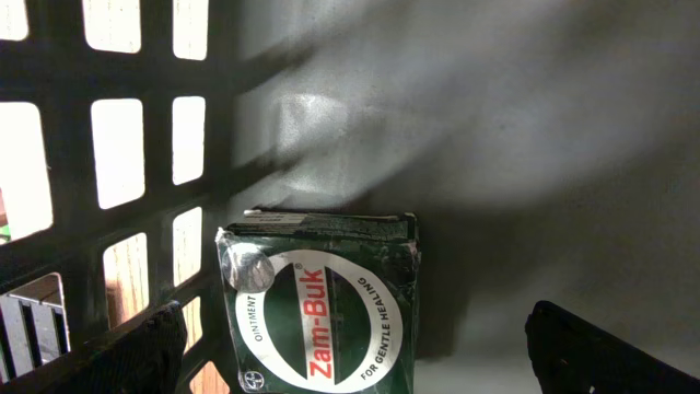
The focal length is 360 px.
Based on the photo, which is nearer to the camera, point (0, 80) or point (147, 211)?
point (0, 80)

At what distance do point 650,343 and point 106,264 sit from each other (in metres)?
0.175

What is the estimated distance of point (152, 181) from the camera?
0.097 meters

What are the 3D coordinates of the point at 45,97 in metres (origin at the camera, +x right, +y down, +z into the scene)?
(-0.058, -0.019, 0.067)

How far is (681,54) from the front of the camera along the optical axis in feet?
0.327

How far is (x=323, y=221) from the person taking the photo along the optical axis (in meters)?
0.122

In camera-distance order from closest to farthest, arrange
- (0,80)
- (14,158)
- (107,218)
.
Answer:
(0,80)
(107,218)
(14,158)

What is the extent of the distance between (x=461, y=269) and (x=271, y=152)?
0.267 feet

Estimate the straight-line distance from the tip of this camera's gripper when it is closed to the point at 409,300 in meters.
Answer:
0.023

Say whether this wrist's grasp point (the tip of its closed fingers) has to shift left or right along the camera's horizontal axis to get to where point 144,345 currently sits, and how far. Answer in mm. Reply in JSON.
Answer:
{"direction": "left", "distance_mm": 47}

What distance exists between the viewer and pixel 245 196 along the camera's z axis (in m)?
0.136

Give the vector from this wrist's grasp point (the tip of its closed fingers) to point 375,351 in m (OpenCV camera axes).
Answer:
(0.008, 0.017, 0.022)

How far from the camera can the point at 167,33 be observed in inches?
3.58

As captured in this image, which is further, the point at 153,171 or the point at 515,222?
the point at 515,222

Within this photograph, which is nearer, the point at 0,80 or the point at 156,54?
the point at 0,80

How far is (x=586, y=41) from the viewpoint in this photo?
0.103 metres

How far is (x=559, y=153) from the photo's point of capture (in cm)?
11.3

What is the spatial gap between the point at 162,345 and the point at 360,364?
0.062 meters

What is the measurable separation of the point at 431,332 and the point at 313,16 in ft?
0.402

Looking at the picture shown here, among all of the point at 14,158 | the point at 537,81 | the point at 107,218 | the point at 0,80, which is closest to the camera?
the point at 0,80

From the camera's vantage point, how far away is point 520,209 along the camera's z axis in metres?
0.120

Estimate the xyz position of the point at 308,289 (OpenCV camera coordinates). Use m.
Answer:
(-0.014, 0.029, 0.114)

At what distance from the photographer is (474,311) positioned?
5.27 inches

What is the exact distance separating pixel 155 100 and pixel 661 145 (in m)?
0.146

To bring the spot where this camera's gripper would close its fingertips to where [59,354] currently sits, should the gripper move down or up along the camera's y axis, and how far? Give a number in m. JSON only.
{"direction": "down", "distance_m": 0.054}

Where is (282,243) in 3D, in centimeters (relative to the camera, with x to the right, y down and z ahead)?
(-2.2, 1.4, 11.1)

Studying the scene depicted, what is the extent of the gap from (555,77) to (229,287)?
12.3 cm
